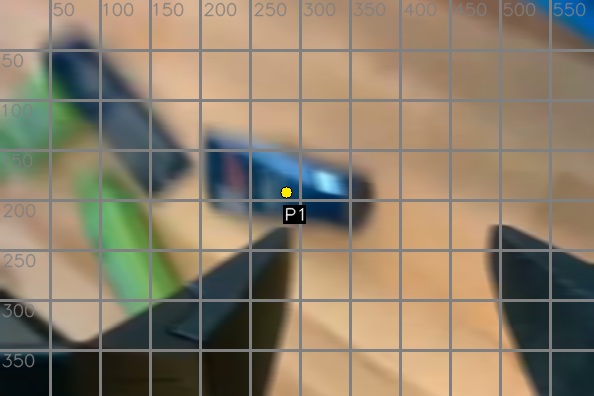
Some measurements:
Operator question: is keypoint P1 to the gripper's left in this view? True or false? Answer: True.
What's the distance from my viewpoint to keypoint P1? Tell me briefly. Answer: It's 22.6 cm away.
